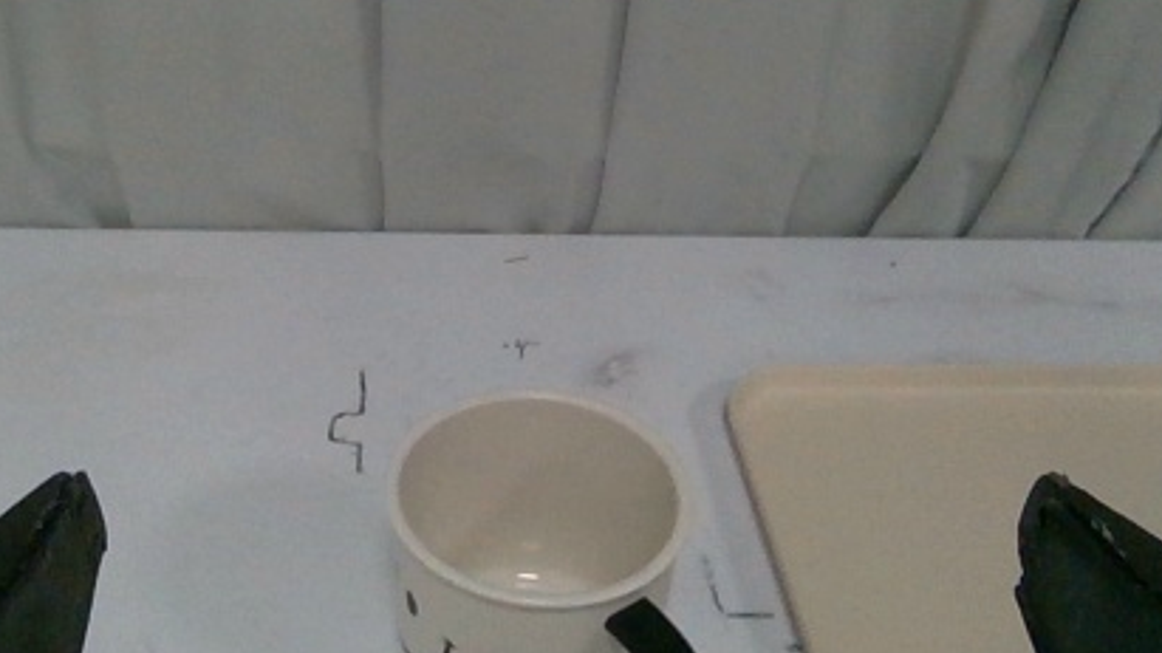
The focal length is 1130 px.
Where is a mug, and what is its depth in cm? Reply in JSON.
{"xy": [538, 510], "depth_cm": 41.6}
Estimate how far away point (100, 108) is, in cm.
58.6
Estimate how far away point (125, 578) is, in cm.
42.6
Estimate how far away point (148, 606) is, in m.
0.415
